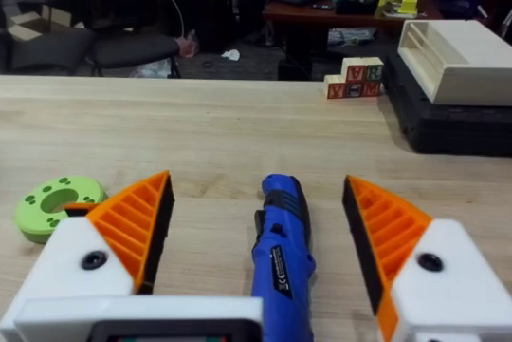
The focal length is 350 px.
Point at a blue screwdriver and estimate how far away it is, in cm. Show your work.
Pixel: (281, 248)
Endpoints: (252, 257), (313, 258)
Size in pixels = √((313 - 252)² + (258 - 257)²) = 61 px
Real size ≈ 5.4 cm
Depth = focal length · real size / size in pixels = 350 · 5.4 / 61 = 31.0 cm
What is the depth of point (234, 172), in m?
0.440
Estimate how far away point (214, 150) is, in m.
0.476
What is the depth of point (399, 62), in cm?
55.3
